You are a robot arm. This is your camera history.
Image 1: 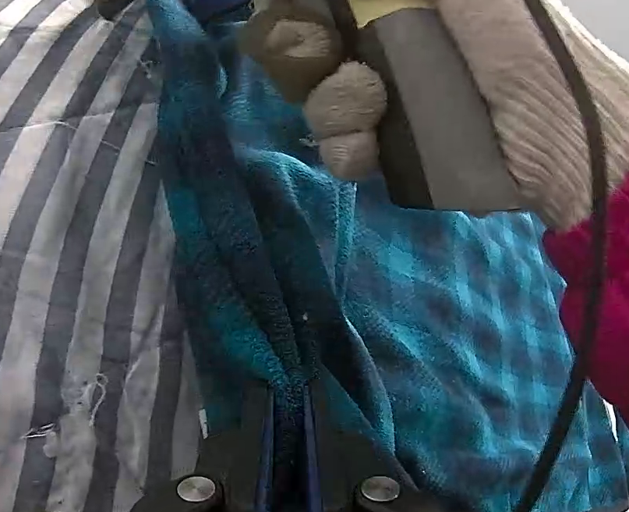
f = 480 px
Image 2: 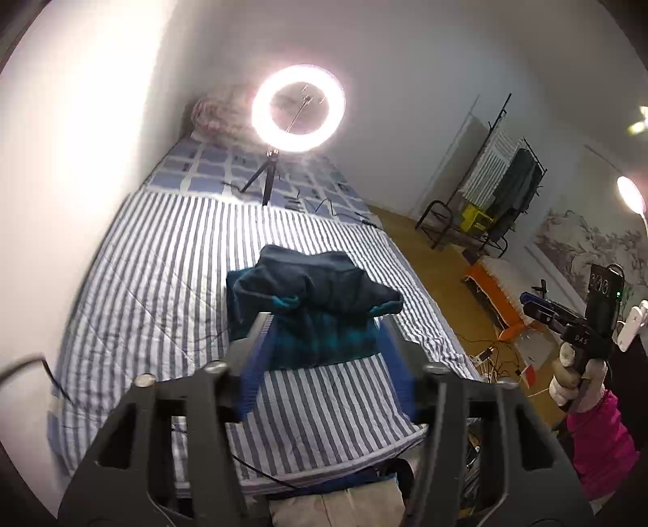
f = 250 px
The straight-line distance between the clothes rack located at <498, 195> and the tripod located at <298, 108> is two hundred forty-nine centimetres.
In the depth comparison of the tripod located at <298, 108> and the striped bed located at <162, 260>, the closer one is the striped bed.
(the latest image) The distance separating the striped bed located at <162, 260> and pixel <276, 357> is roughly thirty-three centimetres.
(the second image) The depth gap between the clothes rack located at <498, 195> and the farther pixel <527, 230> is fifty-two centimetres.
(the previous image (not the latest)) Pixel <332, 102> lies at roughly eleven centimetres from the camera.
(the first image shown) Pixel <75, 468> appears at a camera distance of twelve centimetres.
